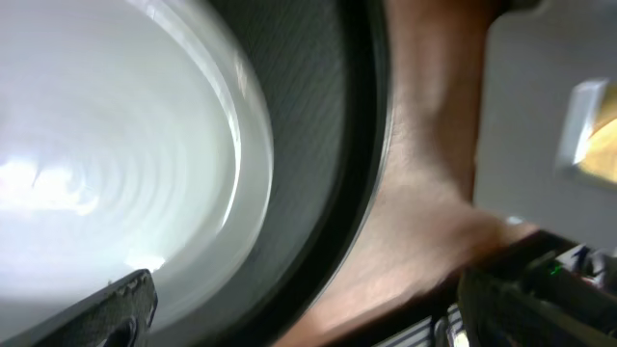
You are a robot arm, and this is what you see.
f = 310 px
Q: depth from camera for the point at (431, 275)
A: 11.8 in
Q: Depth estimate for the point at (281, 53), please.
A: 6.4 in
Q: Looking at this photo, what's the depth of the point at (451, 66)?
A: 8.4 in
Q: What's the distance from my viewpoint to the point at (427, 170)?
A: 9.6 in
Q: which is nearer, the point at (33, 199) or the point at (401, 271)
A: the point at (33, 199)
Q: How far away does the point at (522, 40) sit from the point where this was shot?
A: 7.7 in
